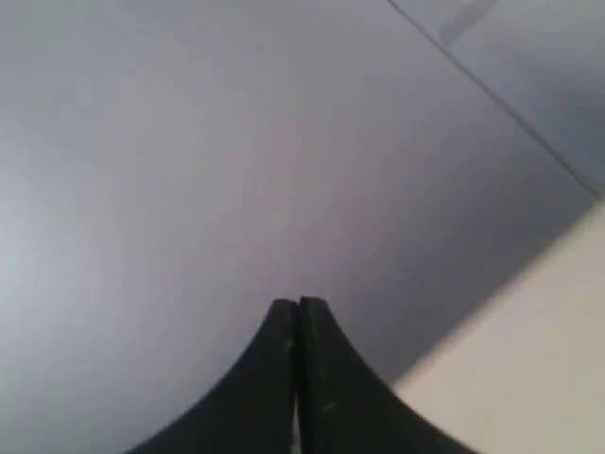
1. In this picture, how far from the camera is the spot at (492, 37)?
I'd estimate 86 cm.
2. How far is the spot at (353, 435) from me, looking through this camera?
The spot at (353, 435) sits about 6 cm away.
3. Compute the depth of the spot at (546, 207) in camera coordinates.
About 86 cm from the camera.
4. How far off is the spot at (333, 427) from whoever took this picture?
Maybe 7 cm.
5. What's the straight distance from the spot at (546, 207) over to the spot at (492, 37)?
Roughly 33 cm.
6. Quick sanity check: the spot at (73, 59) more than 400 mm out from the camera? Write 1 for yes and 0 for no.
1
